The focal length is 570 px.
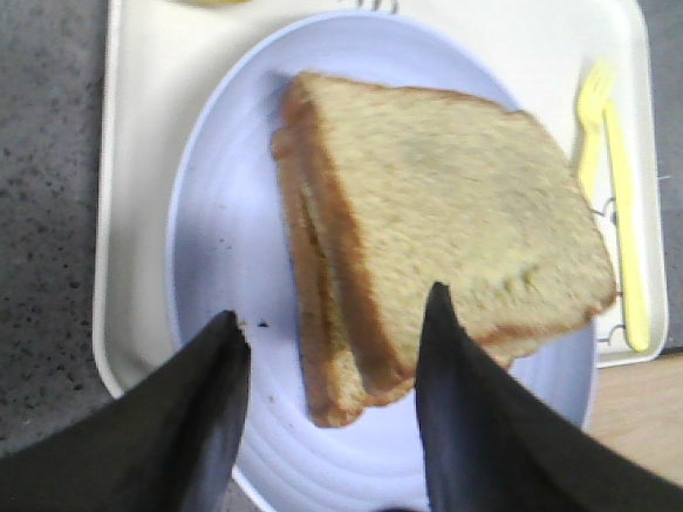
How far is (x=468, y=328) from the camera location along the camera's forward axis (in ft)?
0.620

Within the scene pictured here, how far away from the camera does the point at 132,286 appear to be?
206mm

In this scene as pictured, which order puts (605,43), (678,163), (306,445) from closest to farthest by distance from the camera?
(306,445) → (605,43) → (678,163)

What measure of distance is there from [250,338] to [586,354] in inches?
6.85

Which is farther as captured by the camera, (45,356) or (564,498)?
(45,356)

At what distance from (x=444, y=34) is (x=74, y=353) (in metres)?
0.242

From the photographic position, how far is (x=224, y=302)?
0.212m

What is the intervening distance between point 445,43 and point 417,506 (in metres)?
0.216

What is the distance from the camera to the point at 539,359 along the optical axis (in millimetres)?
292

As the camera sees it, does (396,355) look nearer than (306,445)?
Yes

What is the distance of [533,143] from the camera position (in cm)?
25.0

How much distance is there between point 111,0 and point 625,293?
1.161ft

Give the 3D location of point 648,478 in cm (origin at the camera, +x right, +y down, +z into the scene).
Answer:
(3.6, 2.6, 7.0)

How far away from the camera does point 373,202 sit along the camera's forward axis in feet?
0.629

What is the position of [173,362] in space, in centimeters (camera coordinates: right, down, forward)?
(-2.8, 1.8, 9.9)

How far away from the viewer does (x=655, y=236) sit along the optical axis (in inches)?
16.20

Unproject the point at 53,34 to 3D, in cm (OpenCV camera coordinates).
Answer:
(-9.9, -7.6, 19.7)

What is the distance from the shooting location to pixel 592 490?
0.217ft

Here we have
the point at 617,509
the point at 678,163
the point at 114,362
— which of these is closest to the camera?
the point at 617,509

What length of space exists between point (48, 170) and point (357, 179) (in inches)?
4.07

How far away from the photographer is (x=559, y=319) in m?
0.216

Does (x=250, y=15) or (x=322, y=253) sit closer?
(x=322, y=253)

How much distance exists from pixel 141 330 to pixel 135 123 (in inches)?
2.96
